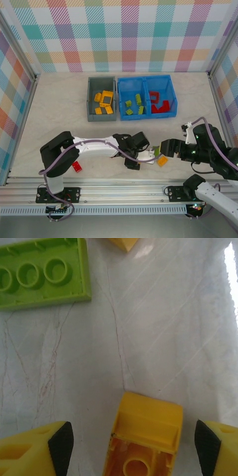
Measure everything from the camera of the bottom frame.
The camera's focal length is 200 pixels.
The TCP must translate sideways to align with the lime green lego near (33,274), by 5 cm to the left.
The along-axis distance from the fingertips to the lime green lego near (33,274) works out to 5 cm.
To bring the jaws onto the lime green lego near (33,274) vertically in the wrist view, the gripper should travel 7 cm up.
